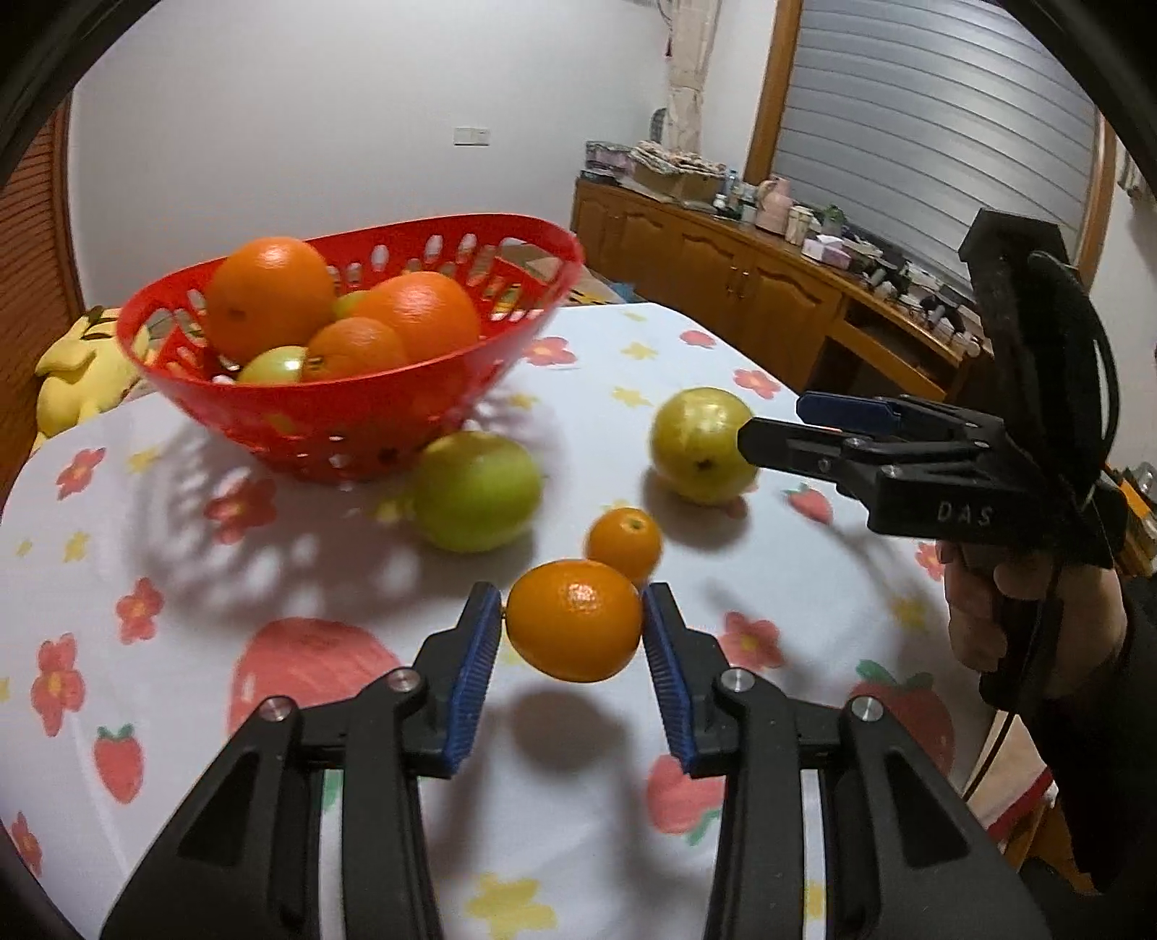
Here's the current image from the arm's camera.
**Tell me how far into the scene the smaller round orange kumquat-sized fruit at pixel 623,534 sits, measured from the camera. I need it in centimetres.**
From where the picture was taken, the smaller round orange kumquat-sized fruit at pixel 623,534 is about 16.5 cm away.

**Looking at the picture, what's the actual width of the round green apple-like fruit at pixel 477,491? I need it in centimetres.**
The round green apple-like fruit at pixel 477,491 is roughly 5.0 cm across.

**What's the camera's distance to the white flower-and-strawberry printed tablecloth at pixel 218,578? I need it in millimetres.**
The white flower-and-strawberry printed tablecloth at pixel 218,578 sits 147 mm from the camera.

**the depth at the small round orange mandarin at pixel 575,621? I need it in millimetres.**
The distance from the camera to the small round orange mandarin at pixel 575,621 is 103 mm.

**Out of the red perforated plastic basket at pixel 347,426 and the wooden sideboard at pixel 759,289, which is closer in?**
Of the wooden sideboard at pixel 759,289 and the red perforated plastic basket at pixel 347,426, the one nearer the lens is the red perforated plastic basket.

